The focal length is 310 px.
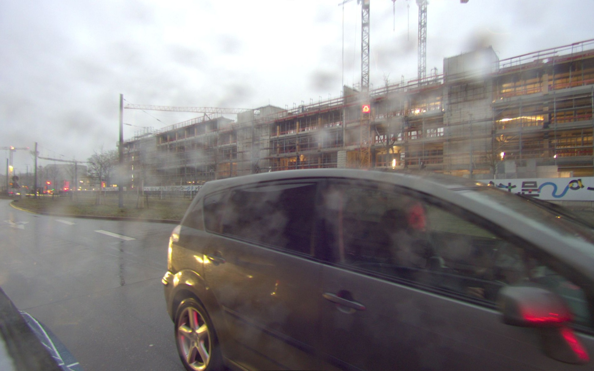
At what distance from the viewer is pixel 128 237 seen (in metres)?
9.37

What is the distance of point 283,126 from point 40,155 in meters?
44.8

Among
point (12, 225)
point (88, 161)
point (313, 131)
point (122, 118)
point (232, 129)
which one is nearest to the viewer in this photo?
point (12, 225)

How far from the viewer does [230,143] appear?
2951 inches

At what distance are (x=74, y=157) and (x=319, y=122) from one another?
124ft

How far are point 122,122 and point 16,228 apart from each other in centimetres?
1715

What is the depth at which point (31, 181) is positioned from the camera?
188 ft

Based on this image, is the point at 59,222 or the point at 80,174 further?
the point at 80,174

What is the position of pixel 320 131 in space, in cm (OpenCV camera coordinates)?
(527, -949, 5662)

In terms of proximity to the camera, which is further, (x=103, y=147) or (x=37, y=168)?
(x=37, y=168)

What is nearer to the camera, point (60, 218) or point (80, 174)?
point (60, 218)

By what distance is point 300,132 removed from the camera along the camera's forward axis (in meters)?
60.1

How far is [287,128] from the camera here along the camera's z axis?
69.2 metres

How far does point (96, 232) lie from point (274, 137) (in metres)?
55.4

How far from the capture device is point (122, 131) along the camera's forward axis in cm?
2723

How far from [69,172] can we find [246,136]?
128 ft

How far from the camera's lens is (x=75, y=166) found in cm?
3723

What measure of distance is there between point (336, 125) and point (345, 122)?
4121mm

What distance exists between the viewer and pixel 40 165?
50.4 metres

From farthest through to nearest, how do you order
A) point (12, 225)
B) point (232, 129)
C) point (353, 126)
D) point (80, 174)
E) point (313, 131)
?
point (232, 129) → point (313, 131) → point (353, 126) → point (80, 174) → point (12, 225)

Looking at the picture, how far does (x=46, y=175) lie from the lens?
2016 inches

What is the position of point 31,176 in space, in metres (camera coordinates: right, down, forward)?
(-48.46, -1.40, 57.30)

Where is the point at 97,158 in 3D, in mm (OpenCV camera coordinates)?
(-19218, -2541, 30511)
